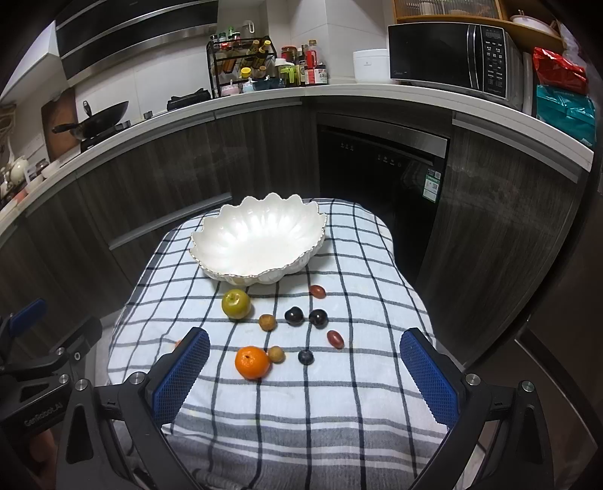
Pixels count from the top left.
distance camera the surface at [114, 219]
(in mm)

Estimated at 670 mm.

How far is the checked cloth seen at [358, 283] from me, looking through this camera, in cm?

39.8 cm, roughly.

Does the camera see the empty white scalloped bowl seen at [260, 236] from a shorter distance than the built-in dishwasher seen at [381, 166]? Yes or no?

Yes.

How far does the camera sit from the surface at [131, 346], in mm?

That's 309 mm.

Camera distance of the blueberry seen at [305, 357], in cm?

29.3 cm, roughly.

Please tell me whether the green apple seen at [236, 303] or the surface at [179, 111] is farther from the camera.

That's the surface at [179, 111].

